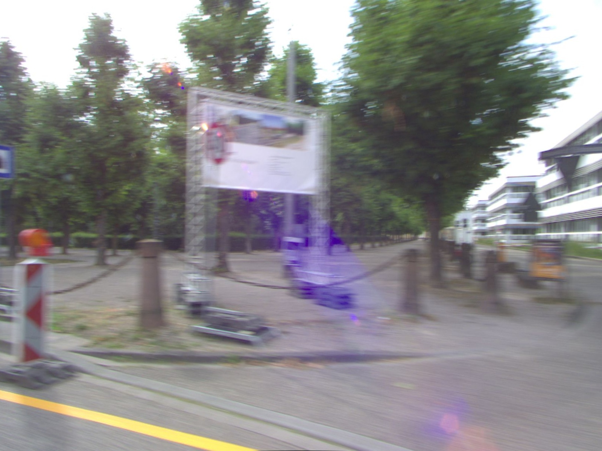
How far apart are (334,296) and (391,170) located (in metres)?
4.52

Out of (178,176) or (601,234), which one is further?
(601,234)

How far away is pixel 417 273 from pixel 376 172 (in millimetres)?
4130

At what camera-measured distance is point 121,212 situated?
82.3 feet

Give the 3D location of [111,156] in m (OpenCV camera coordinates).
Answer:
(-7.75, -2.70, 15.08)

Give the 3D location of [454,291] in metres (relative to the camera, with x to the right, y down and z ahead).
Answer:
(3.91, 1.61, 9.41)

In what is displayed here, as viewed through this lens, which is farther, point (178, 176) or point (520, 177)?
point (520, 177)

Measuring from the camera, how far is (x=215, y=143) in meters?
5.16

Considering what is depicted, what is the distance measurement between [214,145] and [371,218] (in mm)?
31546

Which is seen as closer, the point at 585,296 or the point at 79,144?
the point at 585,296

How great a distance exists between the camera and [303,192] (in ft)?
24.6

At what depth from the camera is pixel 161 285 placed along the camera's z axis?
5.12 m

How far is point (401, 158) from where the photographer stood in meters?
10.5

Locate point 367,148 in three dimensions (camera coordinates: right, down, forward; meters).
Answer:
(1.71, -1.92, 9.64)

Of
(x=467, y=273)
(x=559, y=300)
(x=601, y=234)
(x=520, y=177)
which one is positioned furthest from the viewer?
(x=520, y=177)

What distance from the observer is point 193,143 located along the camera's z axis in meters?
6.66

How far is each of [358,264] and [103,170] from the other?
1221 centimetres

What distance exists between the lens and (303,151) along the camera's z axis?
296 inches

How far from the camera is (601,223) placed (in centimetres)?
3133

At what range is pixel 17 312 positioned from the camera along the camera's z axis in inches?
240

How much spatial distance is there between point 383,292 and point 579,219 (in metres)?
33.3

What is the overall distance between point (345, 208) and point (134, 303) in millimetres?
19733

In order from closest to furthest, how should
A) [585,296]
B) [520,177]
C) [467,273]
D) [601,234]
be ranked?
1. [585,296]
2. [467,273]
3. [601,234]
4. [520,177]
